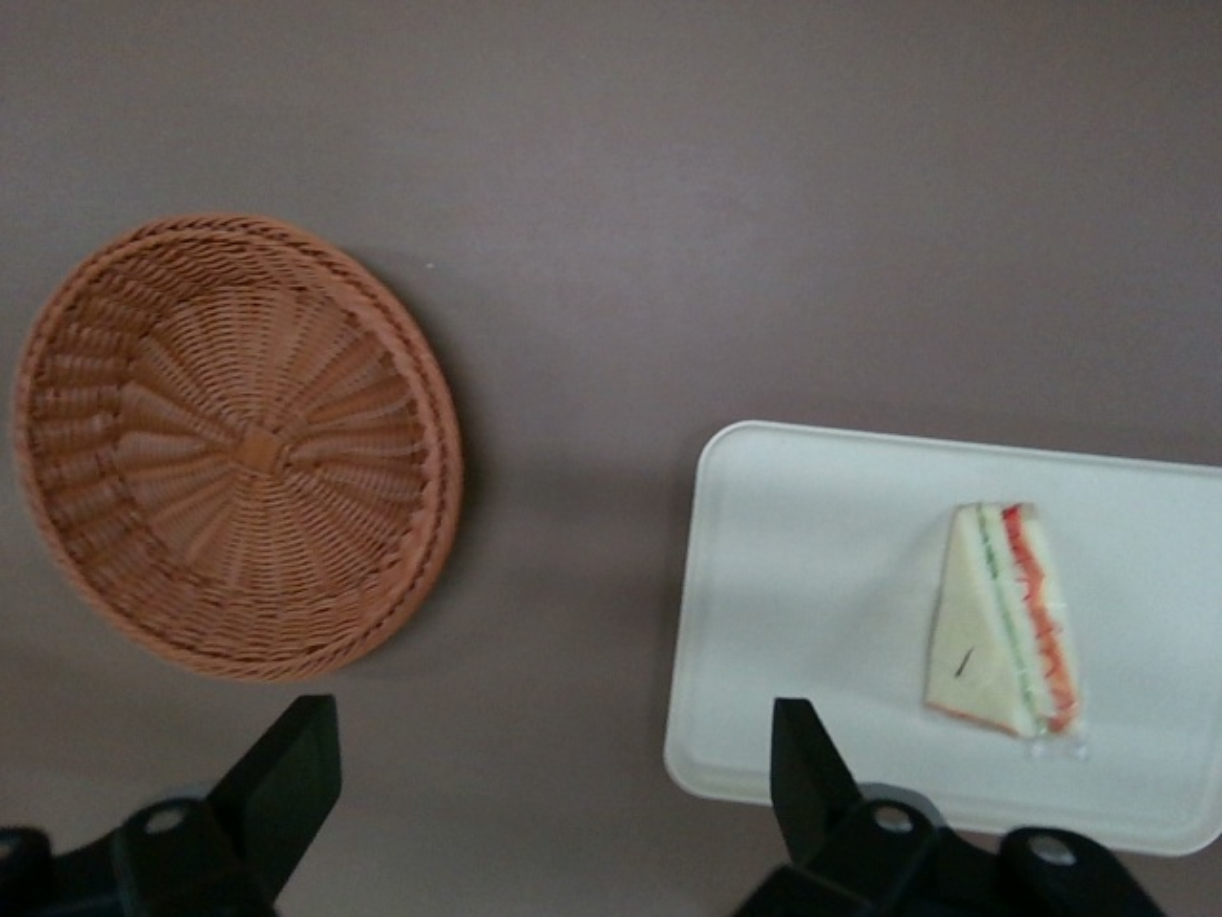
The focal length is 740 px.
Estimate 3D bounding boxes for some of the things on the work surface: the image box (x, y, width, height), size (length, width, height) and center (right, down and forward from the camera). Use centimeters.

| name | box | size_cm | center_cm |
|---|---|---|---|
| brown wicker basket | [15, 214, 447, 466] | [28.3, 27.9, 6.1] | [-23.1, -0.3, 48.1] |

